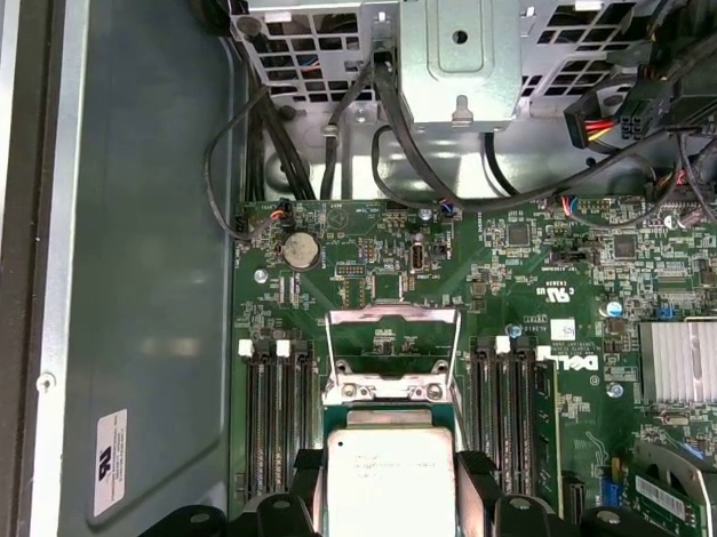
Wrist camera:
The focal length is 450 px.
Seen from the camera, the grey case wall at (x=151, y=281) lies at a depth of seventeen centimetres.
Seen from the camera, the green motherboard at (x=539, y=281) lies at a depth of twenty-five centimetres.
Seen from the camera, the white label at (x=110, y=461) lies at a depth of fourteen centimetres.
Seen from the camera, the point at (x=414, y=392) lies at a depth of twenty-four centimetres.
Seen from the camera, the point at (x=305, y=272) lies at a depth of twenty-six centimetres.
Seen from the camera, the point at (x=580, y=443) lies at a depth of twenty-four centimetres.
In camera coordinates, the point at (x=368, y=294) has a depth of twenty-six centimetres.
